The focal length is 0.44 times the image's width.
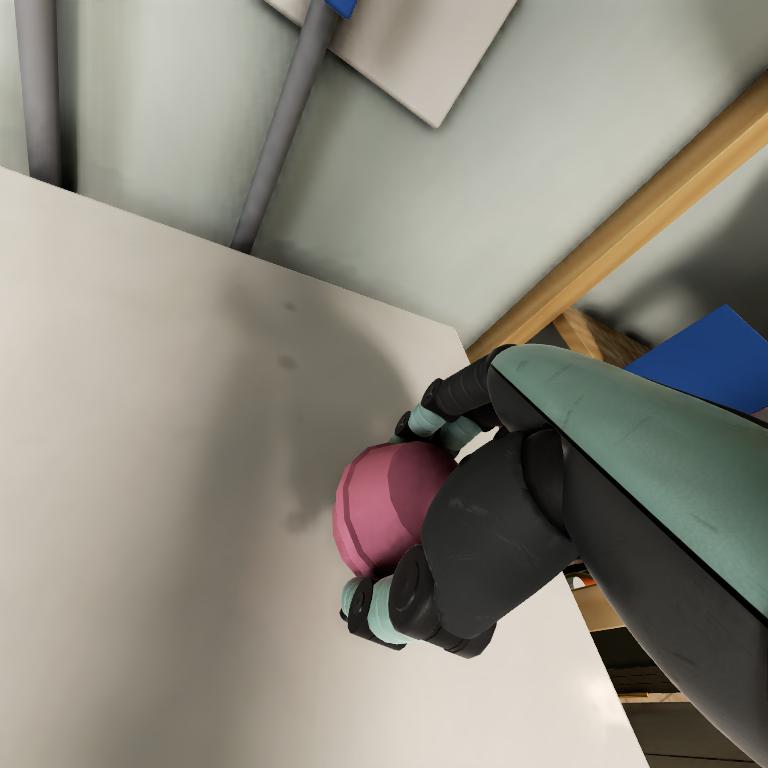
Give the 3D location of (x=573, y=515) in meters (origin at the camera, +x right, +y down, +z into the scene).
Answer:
(0.032, 0.022, 0.061)

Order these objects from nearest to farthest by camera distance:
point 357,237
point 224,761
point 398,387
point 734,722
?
1. point 734,722
2. point 224,761
3. point 398,387
4. point 357,237

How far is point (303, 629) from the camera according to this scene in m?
0.171

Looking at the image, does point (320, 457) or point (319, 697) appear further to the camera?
point (320, 457)

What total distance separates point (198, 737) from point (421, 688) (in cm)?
10.5

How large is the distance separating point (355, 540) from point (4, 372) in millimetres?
180

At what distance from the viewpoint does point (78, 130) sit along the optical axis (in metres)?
0.272

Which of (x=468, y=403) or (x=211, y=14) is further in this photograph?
(x=211, y=14)

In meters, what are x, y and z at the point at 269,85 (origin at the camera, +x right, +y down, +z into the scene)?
(-0.088, -0.229, 0.274)

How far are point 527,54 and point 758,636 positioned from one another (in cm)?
39.8

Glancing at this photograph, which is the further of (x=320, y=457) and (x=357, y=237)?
(x=357, y=237)

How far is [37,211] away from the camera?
0.736 ft

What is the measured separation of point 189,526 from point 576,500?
0.173 m

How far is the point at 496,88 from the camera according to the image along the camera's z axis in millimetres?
307

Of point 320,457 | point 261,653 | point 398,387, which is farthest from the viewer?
point 398,387

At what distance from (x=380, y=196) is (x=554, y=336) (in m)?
0.418

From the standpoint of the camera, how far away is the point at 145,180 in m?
0.308

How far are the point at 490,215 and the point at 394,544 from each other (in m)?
0.391

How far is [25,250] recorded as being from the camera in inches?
8.09

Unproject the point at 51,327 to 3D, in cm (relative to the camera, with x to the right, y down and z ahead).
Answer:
(-17.5, -3.0, 18.9)

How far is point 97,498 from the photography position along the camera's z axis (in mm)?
157

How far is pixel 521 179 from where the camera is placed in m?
0.379

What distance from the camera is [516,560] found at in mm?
71
